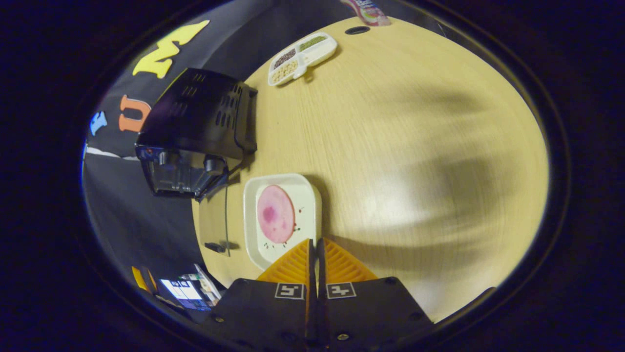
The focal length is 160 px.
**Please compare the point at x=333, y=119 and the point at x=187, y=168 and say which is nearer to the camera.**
The point at x=333, y=119

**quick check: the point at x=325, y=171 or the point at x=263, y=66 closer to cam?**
The point at x=325, y=171

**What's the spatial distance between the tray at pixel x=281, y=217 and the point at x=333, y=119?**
0.148 m

